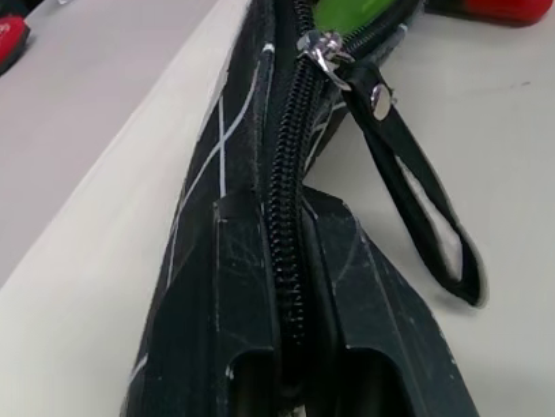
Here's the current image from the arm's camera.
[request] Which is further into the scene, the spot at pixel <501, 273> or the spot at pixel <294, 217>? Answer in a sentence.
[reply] The spot at pixel <501, 273> sits farther back.
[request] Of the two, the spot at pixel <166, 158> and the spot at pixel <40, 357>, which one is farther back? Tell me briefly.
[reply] The spot at pixel <166, 158>.
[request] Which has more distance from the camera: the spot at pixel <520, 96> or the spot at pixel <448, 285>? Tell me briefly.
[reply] The spot at pixel <520, 96>, by depth.
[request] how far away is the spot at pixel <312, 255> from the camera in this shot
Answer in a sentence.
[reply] It's about 0.074 metres away.
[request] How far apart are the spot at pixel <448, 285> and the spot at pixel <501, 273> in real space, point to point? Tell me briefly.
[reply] Looks like 0.014 metres.
